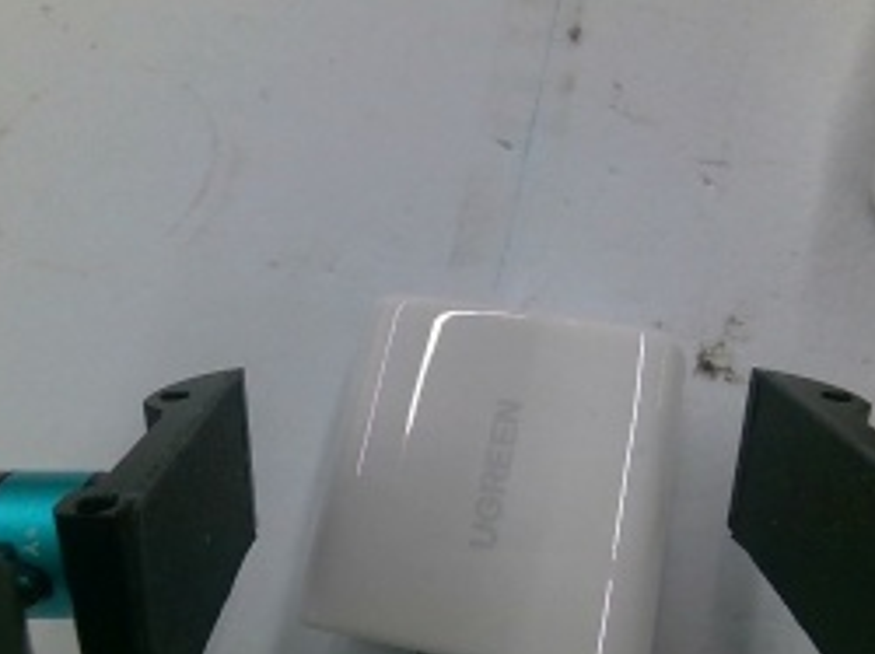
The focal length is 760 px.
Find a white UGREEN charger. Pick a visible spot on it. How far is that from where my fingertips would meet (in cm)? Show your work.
Where the fingertips would meet: pixel (492, 462), depth ≈ 11.4 cm
White UGREEN charger: pixel (495, 501), depth ≈ 10.0 cm
Forward = object depth - fingertip depth = 10.0 - 11.4 = -1.4 cm
Right of the fingertips ≈ -0.1 cm
Down from the fingertips ≈ 0.4 cm
Distance = √(forward² + right² + down²) = √((-1.4)² + (-0.1)² + 0.4²) = 1.5 cm
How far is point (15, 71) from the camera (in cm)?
16.8
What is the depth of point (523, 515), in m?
0.100
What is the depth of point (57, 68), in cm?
16.7
